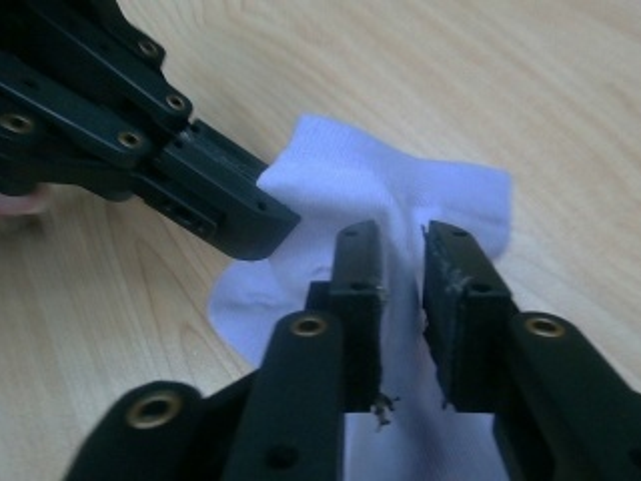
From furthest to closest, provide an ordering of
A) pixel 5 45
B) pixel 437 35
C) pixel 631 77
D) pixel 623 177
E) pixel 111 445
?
pixel 437 35, pixel 631 77, pixel 623 177, pixel 5 45, pixel 111 445

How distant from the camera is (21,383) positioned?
17.5 cm

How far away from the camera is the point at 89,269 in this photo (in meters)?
0.197

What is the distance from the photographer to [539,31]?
229mm

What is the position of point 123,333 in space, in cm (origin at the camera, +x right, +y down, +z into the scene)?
(-7.7, 3.7, 17.9)

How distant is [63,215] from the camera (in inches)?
8.46

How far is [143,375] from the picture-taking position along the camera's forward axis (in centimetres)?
16.8

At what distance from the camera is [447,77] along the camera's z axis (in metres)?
0.222

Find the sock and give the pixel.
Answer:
[385, 189]

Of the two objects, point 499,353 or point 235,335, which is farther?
point 235,335

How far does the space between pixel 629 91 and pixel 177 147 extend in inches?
8.31

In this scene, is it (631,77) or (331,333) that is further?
(631,77)

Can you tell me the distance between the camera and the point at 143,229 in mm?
203

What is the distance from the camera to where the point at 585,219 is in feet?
0.555

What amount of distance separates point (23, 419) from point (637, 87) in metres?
0.301

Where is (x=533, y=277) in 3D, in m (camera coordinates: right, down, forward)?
(0.082, 0.014, 0.161)

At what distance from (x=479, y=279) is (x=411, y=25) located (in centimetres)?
22.1

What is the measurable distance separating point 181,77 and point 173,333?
15.3 cm
